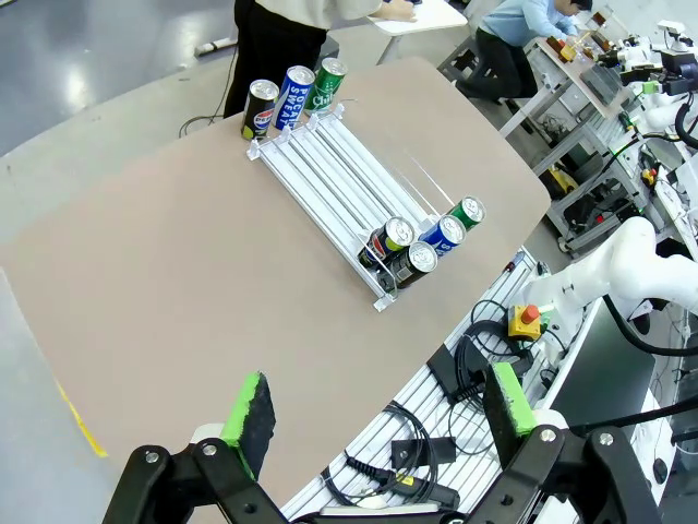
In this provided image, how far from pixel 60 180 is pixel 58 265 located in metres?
1.251

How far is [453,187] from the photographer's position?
34.65 inches

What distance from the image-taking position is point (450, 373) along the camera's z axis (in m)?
0.848

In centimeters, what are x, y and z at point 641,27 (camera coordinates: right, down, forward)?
(299.4, -243.9, 266.1)

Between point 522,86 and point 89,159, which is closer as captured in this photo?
point 89,159

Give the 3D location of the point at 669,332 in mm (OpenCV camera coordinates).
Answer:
(2938, 601, 2734)

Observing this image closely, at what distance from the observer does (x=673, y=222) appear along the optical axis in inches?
65.84

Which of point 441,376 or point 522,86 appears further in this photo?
point 522,86

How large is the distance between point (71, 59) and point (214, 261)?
2.032 metres

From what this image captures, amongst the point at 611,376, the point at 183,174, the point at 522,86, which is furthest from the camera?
the point at 522,86

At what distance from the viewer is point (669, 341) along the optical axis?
8.816 feet

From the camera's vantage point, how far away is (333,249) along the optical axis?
69.4cm

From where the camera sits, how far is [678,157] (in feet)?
6.252

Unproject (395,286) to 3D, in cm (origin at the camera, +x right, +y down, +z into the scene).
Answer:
(7.7, 3.3, 64.9)

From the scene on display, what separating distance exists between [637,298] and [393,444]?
2.041 feet

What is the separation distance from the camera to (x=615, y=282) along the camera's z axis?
2.428 ft

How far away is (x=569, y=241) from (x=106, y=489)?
2.791 meters

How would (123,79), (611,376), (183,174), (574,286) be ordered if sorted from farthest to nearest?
(123,79), (611,376), (574,286), (183,174)

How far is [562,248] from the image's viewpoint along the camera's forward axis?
7.732 feet

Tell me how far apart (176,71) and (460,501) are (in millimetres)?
2247

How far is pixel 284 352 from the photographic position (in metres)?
0.593

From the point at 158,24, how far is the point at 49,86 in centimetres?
80.3

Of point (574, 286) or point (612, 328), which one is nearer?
point (574, 286)
